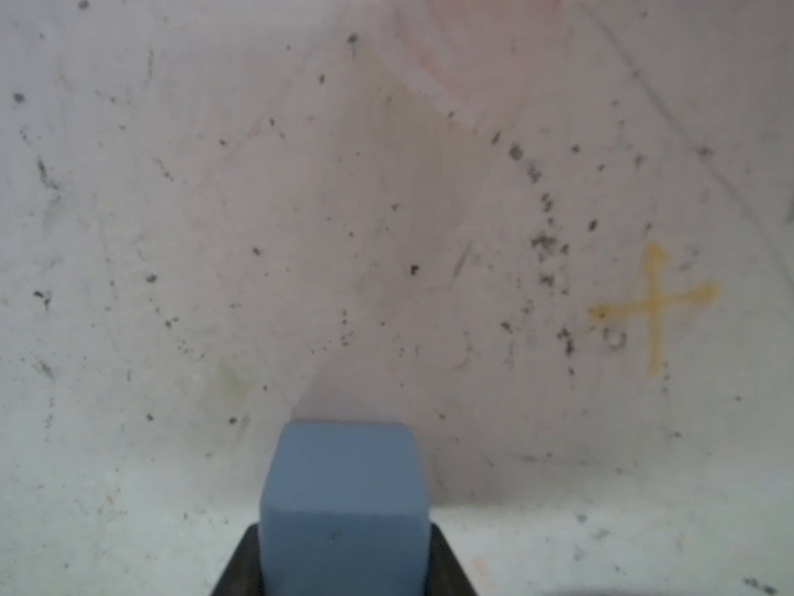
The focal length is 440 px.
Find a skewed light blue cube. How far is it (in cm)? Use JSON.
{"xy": [343, 507], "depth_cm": 7.7}
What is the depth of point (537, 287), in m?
0.09
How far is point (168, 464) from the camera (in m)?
0.11
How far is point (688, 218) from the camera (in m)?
0.09
